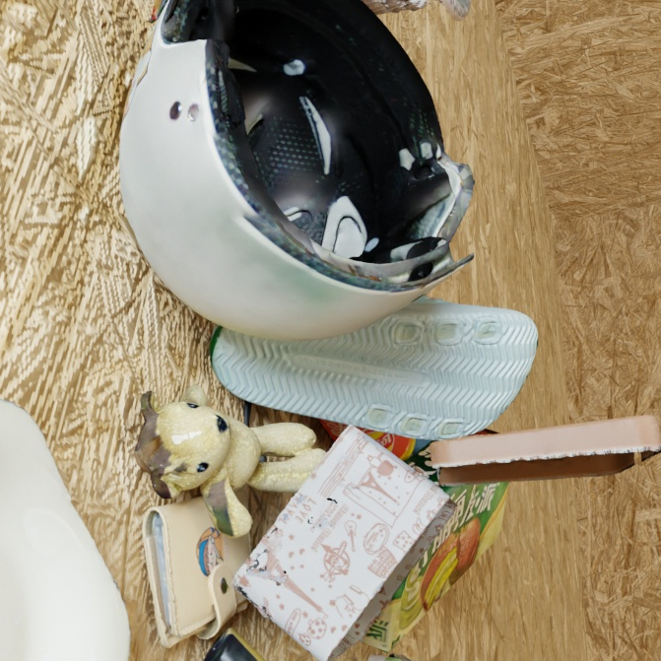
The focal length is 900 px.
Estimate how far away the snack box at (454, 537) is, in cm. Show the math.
Edges: (430, 441), (386, 651)
True size ≈ 19.4 cm
Size in pixels = √((430 − 386)² + (651 − 441)²) = 215 px
Distance from the camera = focal length × true size ÷ size in pixels = 900 × 19.4 ÷ 215 = 81.2 cm
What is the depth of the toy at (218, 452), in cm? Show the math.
Edges: (140, 397), (322, 461)
True size ≈ 12.1 cm
Size in pixels = √((322 − 140)² + (461 − 397)²) = 193 px
Distance from the camera = focal length × true size ÷ size in pixels = 900 × 12.1 ÷ 193 = 56.4 cm
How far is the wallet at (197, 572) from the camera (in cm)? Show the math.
Edges: (200, 497), (200, 638)
True size ≈ 8.9 cm
Size in pixels = 638 − 497 = 141 px
Distance from the camera = focal length × true size ÷ size in pixels = 900 × 8.9 ÷ 141 = 56.8 cm
